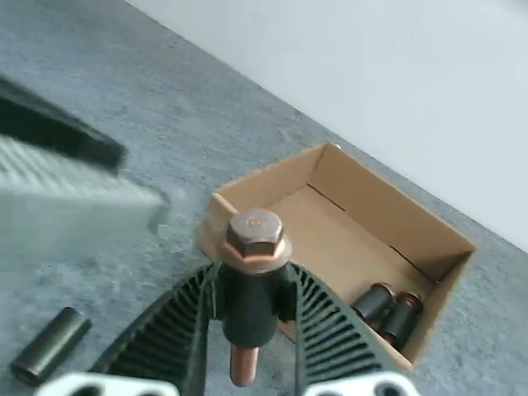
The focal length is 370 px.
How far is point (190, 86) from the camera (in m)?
0.46
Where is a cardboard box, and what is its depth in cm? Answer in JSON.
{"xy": [417, 214], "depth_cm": 31.3}
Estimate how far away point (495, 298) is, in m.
0.34
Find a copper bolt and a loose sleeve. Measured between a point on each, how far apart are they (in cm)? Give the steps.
Copper bolt: pixel (255, 238), depth: about 10.2 cm
Loose sleeve: pixel (50, 344), depth: about 17.8 cm
Difference in the image plane: about 11.7 cm
Depth difference = 17.8 - 10.2 = 7.6 cm
Total distance = sqrt(difference in the image plane^2 + depth difference^2) = sqrt(11.7^2 + 7.6^2) = 14.0 cm
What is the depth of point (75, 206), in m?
0.09
